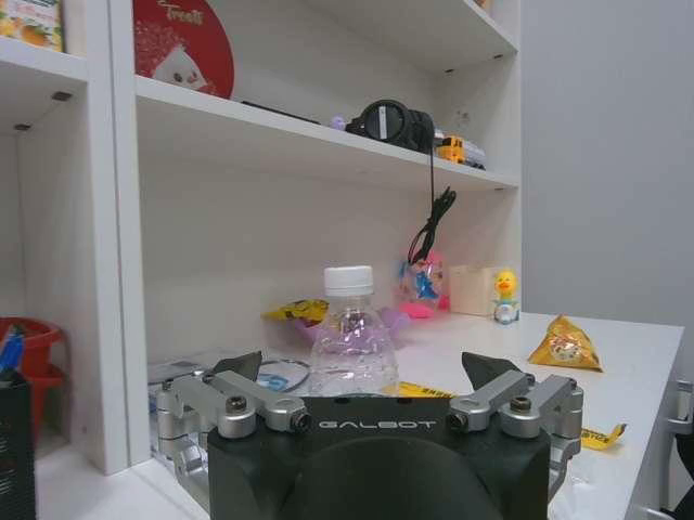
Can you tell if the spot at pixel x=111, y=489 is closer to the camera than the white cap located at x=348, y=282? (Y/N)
N.

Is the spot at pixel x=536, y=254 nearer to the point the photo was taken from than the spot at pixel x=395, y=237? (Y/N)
N.

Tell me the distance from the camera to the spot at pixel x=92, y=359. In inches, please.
Roughly 14.3 inches.

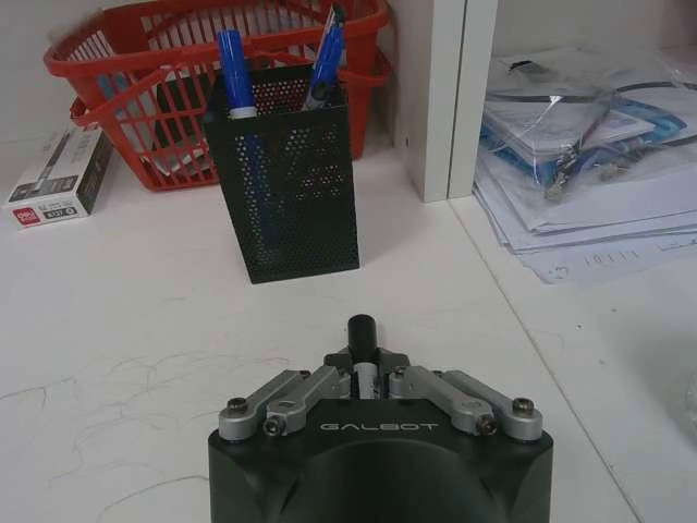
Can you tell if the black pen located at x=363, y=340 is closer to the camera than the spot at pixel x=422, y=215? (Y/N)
Y.

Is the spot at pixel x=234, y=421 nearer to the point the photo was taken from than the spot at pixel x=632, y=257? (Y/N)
Y.

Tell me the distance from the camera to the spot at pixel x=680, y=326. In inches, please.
Roughly 8.9 inches.

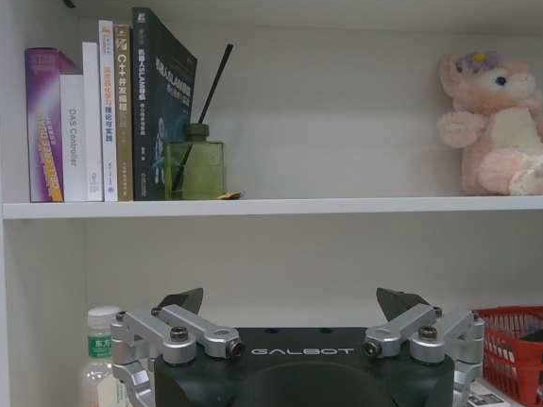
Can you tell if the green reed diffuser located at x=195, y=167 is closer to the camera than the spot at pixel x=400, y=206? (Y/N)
N.

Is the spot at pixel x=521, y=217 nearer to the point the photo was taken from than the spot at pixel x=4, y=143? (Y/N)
N.

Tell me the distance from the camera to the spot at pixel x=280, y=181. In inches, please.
Roughly 27.8 inches.

